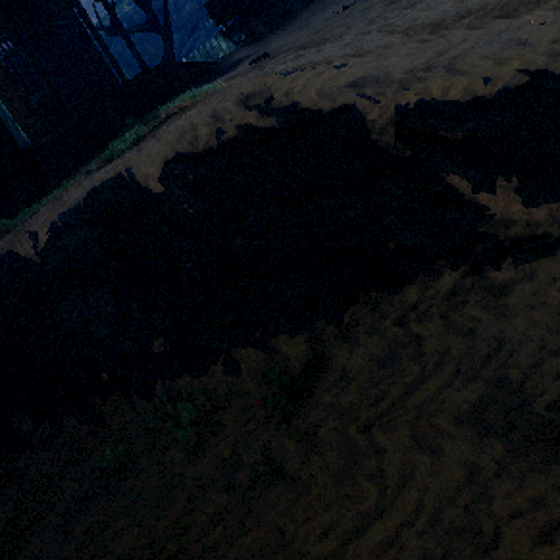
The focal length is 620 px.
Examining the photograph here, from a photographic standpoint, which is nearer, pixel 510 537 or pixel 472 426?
pixel 510 537

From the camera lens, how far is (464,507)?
3.87 meters

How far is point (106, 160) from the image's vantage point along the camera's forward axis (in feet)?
36.6

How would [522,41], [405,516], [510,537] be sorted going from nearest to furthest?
[510,537] → [405,516] → [522,41]

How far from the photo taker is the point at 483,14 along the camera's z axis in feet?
29.4

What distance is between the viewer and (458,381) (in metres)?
4.97

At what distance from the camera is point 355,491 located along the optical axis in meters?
4.43

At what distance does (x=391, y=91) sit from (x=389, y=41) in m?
2.13

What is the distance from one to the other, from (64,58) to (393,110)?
1349 centimetres

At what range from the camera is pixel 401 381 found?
536 centimetres

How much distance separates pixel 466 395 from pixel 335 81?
474cm

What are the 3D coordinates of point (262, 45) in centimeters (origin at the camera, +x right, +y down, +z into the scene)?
(-55, -543, 1607)

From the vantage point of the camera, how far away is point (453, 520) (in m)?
3.81

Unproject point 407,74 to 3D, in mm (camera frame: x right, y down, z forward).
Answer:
(1358, -2220, 7753)

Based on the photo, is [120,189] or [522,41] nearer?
[522,41]

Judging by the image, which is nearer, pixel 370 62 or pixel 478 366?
pixel 478 366

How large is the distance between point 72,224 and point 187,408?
3704 millimetres

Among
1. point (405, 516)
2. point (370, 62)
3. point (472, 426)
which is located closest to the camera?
point (405, 516)

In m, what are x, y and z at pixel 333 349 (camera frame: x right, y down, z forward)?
(0.52, 0.74, 6.30)

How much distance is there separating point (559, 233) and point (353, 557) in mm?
3469

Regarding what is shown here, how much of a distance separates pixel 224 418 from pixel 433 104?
12.8 ft

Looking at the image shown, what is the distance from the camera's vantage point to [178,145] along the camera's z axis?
8.60m

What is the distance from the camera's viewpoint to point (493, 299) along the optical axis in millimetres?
5732
